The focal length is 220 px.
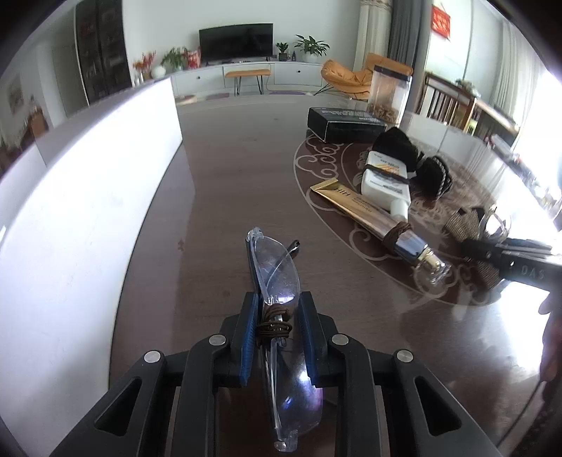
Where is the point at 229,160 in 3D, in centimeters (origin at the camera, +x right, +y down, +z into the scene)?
(-5.2, -9.3, 22.7)

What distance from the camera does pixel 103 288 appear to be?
11.0 centimetres

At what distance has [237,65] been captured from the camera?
186.1 centimetres

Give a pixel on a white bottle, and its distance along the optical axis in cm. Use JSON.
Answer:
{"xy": [386, 182], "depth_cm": 18.1}

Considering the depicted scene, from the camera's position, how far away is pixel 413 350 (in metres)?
0.11

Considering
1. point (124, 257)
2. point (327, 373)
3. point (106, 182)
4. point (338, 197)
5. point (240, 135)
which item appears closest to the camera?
point (327, 373)

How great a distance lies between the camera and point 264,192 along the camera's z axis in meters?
0.19

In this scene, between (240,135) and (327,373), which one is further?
(240,135)

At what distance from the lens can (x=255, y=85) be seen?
6.769 ft

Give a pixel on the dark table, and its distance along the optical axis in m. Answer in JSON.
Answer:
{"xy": [225, 196], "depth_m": 0.189}

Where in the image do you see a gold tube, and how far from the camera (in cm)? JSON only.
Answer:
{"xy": [355, 205], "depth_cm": 17.0}

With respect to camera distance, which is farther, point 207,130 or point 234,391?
point 207,130

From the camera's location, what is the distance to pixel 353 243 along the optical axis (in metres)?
0.16

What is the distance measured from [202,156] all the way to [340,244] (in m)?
0.19

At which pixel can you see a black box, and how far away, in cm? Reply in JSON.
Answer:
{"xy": [346, 122], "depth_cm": 23.5}

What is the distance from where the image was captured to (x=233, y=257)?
150 millimetres

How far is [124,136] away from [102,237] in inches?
3.29

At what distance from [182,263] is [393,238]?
15.3 centimetres

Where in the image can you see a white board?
(88, 196)

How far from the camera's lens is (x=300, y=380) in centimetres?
10.2

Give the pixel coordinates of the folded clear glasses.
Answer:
[281,316]

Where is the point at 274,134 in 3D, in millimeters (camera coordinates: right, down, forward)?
(-1, -150, 271)

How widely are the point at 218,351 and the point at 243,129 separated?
0.970 ft
